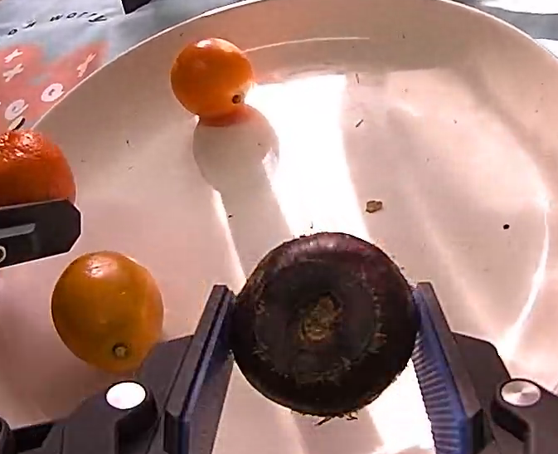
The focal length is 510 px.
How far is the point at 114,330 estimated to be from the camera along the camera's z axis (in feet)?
0.482

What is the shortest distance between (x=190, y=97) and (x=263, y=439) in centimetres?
15.8

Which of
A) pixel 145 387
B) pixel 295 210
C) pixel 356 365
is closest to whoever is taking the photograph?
pixel 145 387

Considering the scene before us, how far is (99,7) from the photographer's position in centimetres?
40.0

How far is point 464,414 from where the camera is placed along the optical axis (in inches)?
2.82

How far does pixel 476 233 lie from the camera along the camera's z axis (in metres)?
0.168

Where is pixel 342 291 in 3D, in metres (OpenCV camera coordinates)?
(0.013, 0.014, 0.105)

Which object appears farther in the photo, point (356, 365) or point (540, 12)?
point (540, 12)

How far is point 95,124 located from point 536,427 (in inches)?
9.55

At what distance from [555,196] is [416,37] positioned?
0.364ft

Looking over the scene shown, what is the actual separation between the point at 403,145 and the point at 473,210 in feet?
0.145

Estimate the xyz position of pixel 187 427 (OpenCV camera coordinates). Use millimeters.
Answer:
(-15, 32, 76)

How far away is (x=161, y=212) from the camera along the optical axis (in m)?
0.216

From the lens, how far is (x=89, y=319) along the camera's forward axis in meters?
0.146

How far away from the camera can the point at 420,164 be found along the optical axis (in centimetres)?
19.4

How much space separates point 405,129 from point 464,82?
1.49 inches

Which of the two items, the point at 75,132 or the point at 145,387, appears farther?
the point at 75,132

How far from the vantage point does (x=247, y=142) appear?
9.05 inches

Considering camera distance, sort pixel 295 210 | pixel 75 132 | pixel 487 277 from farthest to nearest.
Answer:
pixel 75 132, pixel 295 210, pixel 487 277

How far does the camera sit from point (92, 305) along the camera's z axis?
0.147 meters

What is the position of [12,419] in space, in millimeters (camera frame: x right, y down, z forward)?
(-86, 64, 141)

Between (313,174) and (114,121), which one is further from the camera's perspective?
(114,121)

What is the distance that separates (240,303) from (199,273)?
0.270 ft
